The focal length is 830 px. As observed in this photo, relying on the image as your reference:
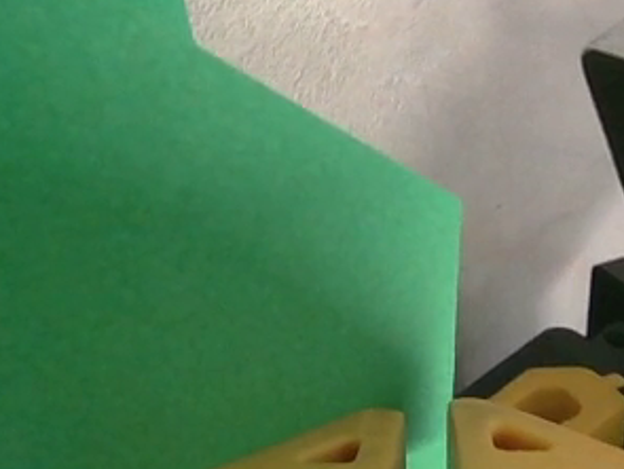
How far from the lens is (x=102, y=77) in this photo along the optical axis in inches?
2.46

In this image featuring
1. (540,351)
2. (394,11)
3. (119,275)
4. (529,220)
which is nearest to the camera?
(119,275)

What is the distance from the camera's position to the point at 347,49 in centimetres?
12.6

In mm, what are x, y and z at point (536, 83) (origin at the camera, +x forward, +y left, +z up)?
(187, -53, 35)

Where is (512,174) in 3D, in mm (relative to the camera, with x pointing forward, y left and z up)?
(186, -46, 14)

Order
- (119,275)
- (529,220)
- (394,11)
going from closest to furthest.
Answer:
(119,275) → (394,11) → (529,220)

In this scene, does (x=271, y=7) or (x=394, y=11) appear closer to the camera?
(x=271, y=7)

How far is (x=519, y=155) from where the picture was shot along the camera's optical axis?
0.615 ft

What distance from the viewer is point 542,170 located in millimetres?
200

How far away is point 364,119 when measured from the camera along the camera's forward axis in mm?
134

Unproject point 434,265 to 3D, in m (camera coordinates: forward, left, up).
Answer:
(0.088, -0.013, -0.003)

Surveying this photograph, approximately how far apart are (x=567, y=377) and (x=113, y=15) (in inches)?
4.49

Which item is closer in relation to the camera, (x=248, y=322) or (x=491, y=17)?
(x=248, y=322)

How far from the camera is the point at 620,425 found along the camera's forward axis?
0.140 metres

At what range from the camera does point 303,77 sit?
0.119 metres

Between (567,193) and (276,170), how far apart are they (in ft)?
0.538

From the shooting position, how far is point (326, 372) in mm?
81

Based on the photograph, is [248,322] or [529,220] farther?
[529,220]

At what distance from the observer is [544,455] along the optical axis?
7.7 centimetres

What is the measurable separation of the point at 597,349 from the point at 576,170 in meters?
0.078

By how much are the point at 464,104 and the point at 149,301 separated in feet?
0.350

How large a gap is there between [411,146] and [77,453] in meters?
0.092
